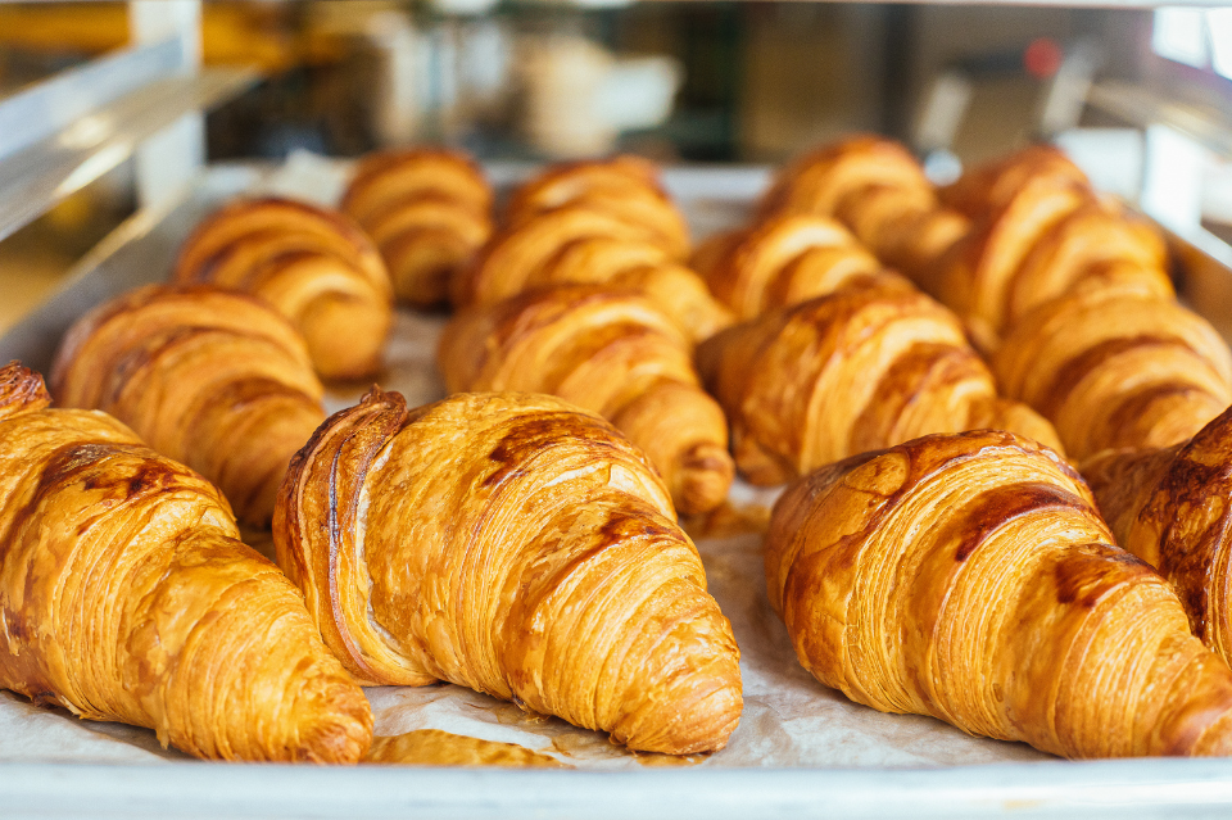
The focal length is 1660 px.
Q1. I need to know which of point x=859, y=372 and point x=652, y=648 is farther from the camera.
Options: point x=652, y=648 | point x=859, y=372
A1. point x=859, y=372

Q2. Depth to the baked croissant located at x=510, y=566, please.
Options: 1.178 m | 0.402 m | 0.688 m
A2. 0.402 m

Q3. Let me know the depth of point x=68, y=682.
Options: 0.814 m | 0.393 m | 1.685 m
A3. 0.393 m

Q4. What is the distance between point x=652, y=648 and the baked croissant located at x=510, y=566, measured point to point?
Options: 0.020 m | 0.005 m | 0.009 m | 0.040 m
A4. 0.040 m

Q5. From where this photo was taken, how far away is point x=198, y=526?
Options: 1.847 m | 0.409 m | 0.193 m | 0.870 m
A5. 0.409 m

